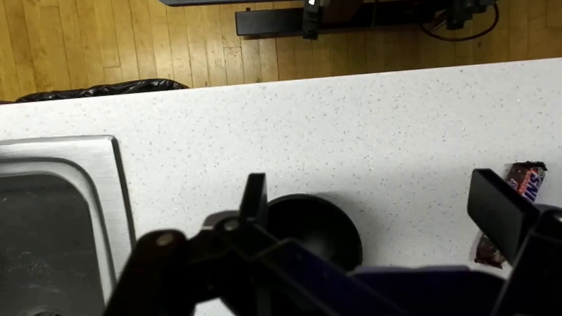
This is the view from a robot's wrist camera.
Of the pair the point at [136, 59] and the point at [124, 95], the one farther out is the point at [136, 59].
The range from the camera to the point at [228, 90] is 41 cm.
The range from the camera to the point at [350, 118] is 41 cm.
The range from the camera to the point at [102, 127] is 43 cm.
The point at [350, 118] and the point at [136, 59] sit about 108 cm from each other.
